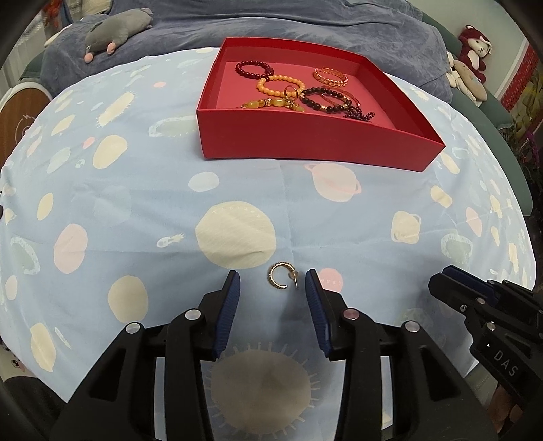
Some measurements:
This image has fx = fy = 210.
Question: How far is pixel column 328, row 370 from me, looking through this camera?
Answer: 4.1 inches

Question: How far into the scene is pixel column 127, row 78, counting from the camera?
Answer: 9.3 inches

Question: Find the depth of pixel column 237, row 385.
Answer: 3.7 inches

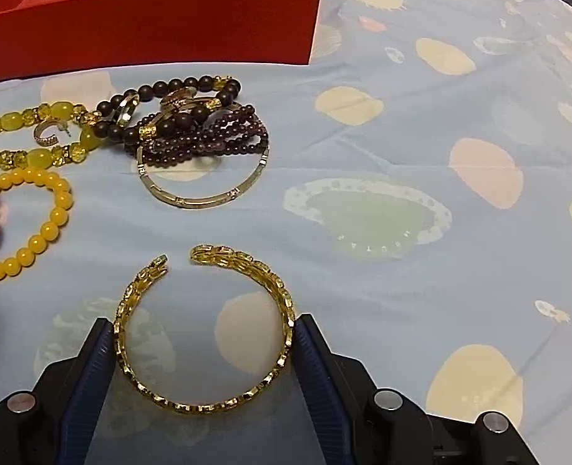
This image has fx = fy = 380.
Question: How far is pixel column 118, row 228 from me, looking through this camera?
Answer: 5.6 inches

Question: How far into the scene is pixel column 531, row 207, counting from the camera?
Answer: 6.9 inches

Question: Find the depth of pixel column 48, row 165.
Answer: 6.0 inches

